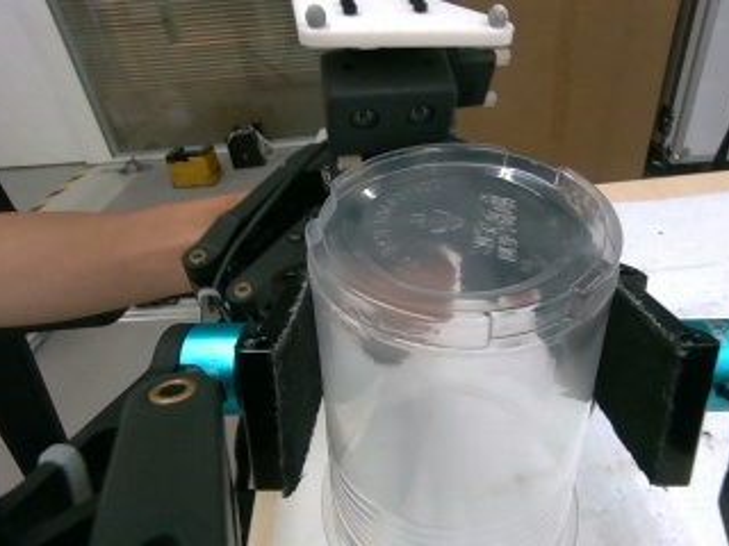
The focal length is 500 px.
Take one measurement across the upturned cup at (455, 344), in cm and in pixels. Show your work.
True span ≈ 5.0 cm
Endpoints: (320, 344), (602, 344)
Apparent span = 602 - 320 = 282 px
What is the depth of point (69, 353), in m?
1.305
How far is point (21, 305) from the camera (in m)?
0.355
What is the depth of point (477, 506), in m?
0.092
